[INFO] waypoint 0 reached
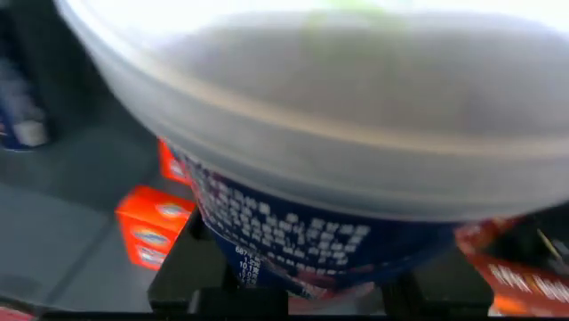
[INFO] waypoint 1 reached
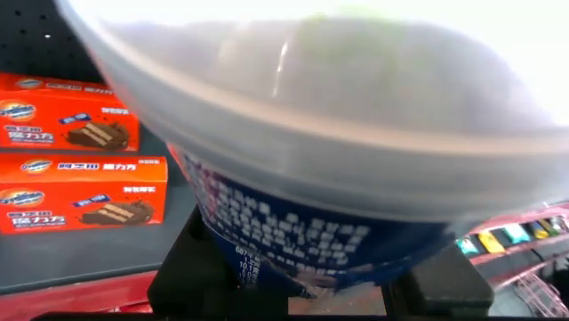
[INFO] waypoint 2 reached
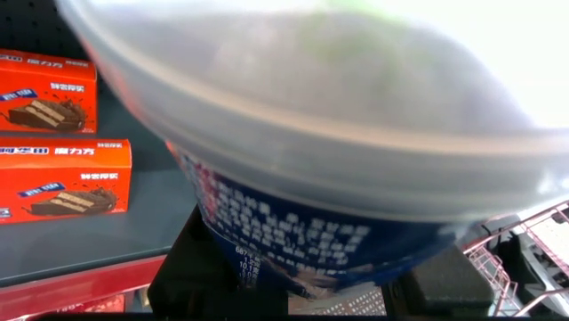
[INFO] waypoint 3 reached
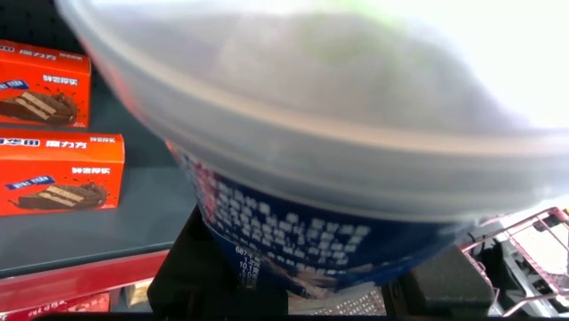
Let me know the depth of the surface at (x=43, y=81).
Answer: In this image, the depth of the surface at (x=43, y=81) is roughly 33.5 cm.
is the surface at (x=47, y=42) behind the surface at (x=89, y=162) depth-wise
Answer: Yes
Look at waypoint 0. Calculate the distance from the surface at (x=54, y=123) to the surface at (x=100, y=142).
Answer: Straight-line distance, the surface at (x=54, y=123) to the surface at (x=100, y=142): 7.6 cm.
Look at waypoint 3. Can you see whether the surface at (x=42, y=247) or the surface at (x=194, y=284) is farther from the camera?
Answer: From the camera's viewpoint, the farther of the surface at (x=42, y=247) and the surface at (x=194, y=284) is the surface at (x=42, y=247).
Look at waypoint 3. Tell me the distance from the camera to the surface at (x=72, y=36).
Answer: The surface at (x=72, y=36) sits 38.6 cm from the camera.
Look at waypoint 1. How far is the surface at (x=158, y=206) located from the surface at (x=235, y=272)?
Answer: A straight line from the surface at (x=158, y=206) to the surface at (x=235, y=272) would be 32.6 cm long.
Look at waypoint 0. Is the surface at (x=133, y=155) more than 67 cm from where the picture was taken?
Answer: No
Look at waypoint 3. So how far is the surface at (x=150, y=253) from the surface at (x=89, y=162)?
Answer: distance from the surface at (x=150, y=253) to the surface at (x=89, y=162) is roughly 13.0 cm
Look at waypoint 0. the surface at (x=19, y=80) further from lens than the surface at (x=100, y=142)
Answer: No
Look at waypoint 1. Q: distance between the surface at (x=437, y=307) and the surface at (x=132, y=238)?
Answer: From the surface at (x=437, y=307) to the surface at (x=132, y=238) it is 38.8 cm.
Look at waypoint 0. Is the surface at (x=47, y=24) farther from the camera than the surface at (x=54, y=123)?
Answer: No
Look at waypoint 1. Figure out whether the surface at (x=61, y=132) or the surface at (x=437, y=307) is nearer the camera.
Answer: Of the surface at (x=437, y=307) and the surface at (x=61, y=132), the lower depth value goes to the surface at (x=437, y=307).
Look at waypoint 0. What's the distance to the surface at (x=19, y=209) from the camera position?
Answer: The camera sees the surface at (x=19, y=209) at a depth of 36.0 cm.
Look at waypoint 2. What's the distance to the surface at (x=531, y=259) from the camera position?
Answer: The range from the camera to the surface at (x=531, y=259) is 181.5 cm.
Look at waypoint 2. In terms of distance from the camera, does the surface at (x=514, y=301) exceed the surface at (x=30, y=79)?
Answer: Yes
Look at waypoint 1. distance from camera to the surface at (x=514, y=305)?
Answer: From where the picture was taken, the surface at (x=514, y=305) is about 156.7 cm away.
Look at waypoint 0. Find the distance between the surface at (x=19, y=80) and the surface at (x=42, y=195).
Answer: The 3D distance between the surface at (x=19, y=80) and the surface at (x=42, y=195) comes to 15.0 cm.
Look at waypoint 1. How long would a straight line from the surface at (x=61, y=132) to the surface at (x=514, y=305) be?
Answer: The distance of the surface at (x=61, y=132) from the surface at (x=514, y=305) is about 212.8 cm.
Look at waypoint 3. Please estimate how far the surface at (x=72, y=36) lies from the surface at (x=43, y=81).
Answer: A straight line from the surface at (x=72, y=36) to the surface at (x=43, y=81) would be 8.9 cm long.
